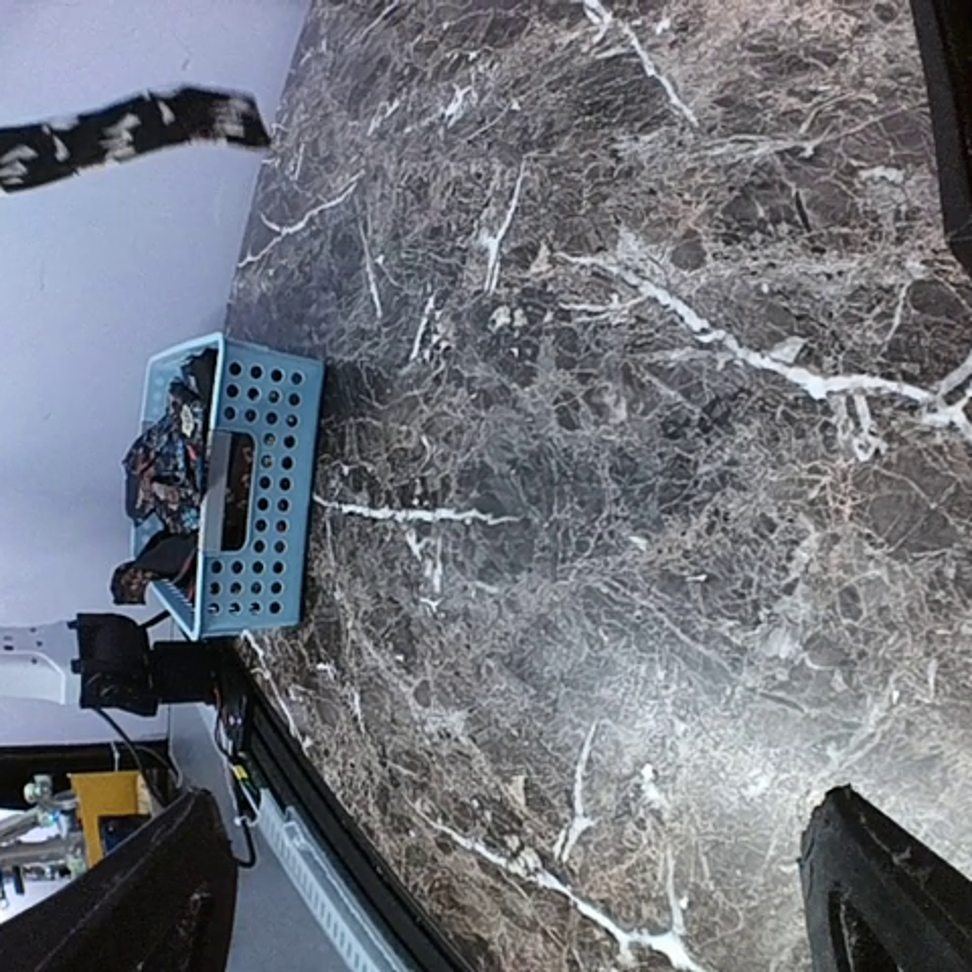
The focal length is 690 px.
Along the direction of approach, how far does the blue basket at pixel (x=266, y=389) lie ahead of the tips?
approx. 36.8cm
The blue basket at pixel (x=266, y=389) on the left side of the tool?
yep
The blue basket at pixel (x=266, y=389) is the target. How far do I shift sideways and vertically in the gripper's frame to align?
17.1cm left; 4.5cm down
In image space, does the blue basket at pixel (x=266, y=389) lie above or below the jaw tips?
above
